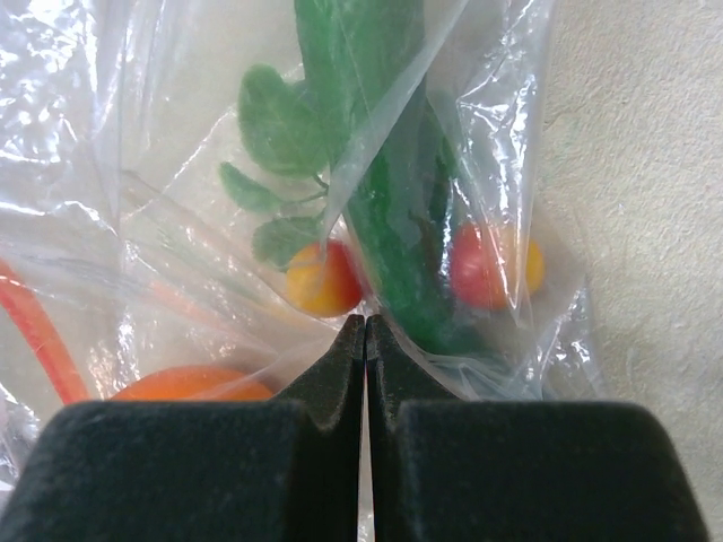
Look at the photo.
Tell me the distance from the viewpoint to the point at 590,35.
11.2 centimeters
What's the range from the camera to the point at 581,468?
3.1 centimeters
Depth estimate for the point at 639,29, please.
10.8 centimeters
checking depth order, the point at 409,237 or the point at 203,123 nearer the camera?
The point at 409,237
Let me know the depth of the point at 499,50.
11.8 centimeters
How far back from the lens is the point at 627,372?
12.6 centimeters
